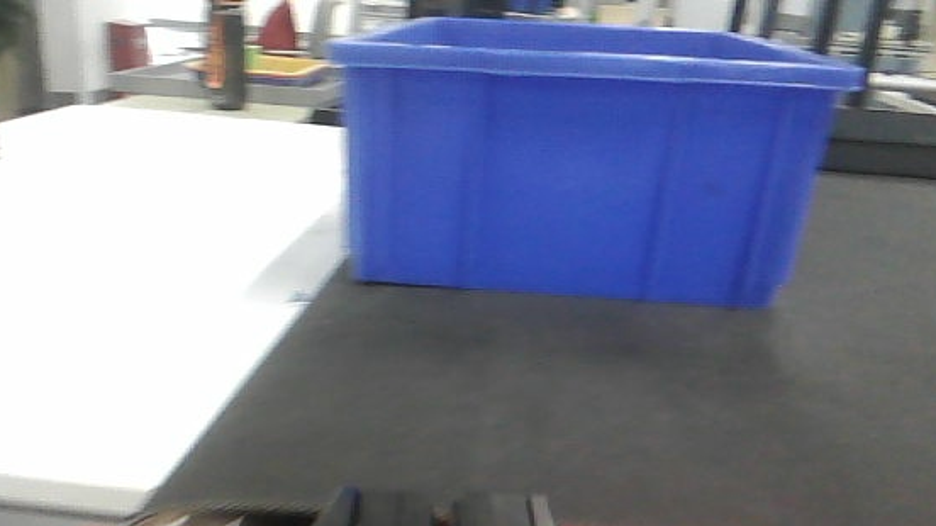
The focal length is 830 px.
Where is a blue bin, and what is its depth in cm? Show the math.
Pixel: (531, 156)
Opposite edges: (348, 143), (813, 175)
Span in pixels = sqrt((813 - 348)^2 + (175 - 143)^2) = 466 px
Real span ≈ 32.0 cm
Distance from the camera = focal length * real span / span in pixels = 830 * 32.0 / 466 = 57.0 cm
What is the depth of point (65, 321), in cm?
62.5
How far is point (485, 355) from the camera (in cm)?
52.6
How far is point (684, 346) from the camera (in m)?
0.55
